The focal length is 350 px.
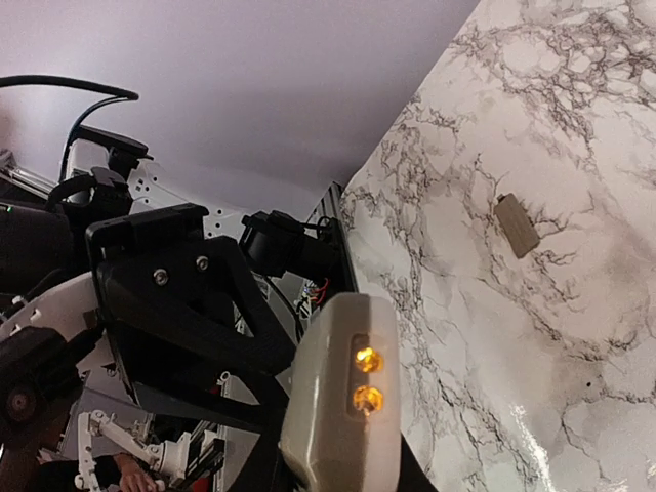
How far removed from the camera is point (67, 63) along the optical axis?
1.604 ft

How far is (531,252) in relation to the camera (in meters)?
0.241

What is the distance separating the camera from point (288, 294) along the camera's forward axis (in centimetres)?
63.0

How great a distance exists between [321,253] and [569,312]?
1.180ft

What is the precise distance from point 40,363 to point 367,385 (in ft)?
0.432

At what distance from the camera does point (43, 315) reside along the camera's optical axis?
121 millimetres

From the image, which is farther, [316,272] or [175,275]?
[316,272]

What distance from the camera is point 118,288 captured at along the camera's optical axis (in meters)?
0.119

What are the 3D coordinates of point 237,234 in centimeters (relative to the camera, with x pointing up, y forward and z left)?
(1.3, 47.5, 11.3)

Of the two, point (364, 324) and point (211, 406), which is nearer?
point (364, 324)

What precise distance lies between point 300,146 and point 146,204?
312 millimetres

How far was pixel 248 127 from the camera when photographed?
2.029 feet

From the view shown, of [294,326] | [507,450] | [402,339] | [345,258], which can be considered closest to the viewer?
[507,450]

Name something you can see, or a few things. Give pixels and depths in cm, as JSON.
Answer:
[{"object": "marble table", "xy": [533, 338], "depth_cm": 21.1}]

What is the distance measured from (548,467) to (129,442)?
39.87 inches

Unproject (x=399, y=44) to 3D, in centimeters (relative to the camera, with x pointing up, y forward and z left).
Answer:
(34.3, 53.4, -13.7)

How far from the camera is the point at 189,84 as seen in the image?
1.822 ft

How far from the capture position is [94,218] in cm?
22.9
